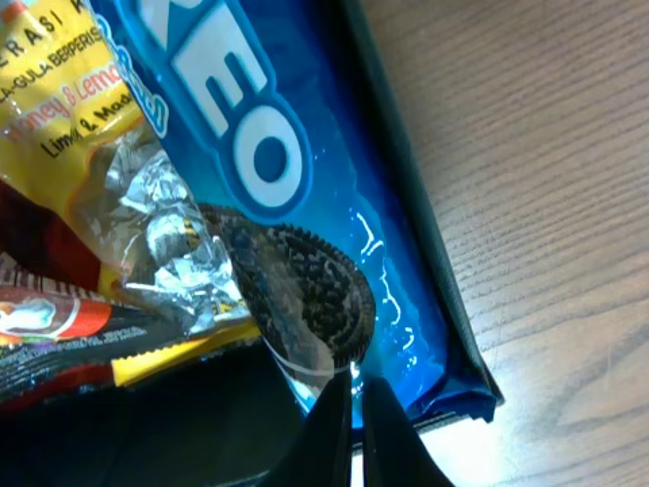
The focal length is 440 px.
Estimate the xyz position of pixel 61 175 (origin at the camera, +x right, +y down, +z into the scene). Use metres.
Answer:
(-0.069, -0.018, 0.120)

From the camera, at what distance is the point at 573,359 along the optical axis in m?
0.197

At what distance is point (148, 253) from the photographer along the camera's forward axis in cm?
12.0

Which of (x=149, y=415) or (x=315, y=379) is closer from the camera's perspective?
(x=315, y=379)

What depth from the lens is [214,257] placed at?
4.82 inches

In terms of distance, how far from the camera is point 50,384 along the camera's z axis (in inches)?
6.52

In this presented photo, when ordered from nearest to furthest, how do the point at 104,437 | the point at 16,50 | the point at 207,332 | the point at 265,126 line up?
1. the point at 265,126
2. the point at 16,50
3. the point at 207,332
4. the point at 104,437

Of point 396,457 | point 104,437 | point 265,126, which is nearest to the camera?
point 396,457

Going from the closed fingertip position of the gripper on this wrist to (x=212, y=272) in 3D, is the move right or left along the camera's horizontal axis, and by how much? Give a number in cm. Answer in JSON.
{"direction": "left", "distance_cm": 3.6}

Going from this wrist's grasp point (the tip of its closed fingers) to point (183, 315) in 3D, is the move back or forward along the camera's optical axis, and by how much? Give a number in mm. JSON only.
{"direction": "forward", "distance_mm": 32}

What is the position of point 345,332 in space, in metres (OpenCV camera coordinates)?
(0.005, 0.019, 0.094)

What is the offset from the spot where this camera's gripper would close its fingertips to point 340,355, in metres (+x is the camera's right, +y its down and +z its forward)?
(-0.002, -0.010, 0.001)

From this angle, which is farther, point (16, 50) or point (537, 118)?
point (537, 118)

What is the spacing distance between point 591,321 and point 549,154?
0.082m

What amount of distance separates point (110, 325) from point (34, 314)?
0.072 ft

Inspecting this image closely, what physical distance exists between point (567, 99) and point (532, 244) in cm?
5.7

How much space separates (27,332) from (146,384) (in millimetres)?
67

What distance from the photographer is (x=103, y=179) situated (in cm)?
11.8

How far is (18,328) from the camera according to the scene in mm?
101

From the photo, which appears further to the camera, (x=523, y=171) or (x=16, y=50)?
(x=523, y=171)

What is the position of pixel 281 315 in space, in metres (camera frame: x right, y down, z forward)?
(-0.009, 0.016, 0.096)

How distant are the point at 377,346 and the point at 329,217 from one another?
1.24 inches

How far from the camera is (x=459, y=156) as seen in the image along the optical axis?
16.3 cm

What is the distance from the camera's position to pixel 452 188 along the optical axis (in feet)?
0.548

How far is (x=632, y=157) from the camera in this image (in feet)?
0.534

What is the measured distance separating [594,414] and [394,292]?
183 millimetres

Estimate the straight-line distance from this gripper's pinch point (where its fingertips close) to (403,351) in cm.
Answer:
1.6
